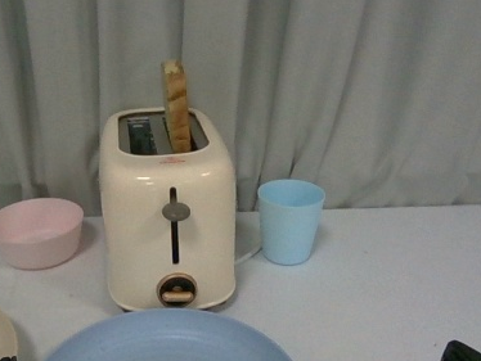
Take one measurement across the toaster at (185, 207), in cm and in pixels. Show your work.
Physical size ~ 12.7 cm
Edges: (101, 210), (235, 206)
Apparent size = sqrt((235 - 101)**2 + (210 - 206)**2) = 134 px
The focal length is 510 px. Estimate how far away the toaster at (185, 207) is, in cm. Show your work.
Depth = focal length * physical size / apparent size = 510 * 12.7 / 134 = 48.3 cm
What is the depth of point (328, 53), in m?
0.59
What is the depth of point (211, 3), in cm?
55.8
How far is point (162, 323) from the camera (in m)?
0.49
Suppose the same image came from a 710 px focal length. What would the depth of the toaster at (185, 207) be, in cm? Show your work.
Depth = focal length * physical size / apparent size = 710 * 12.7 / 134 = 67.3 cm
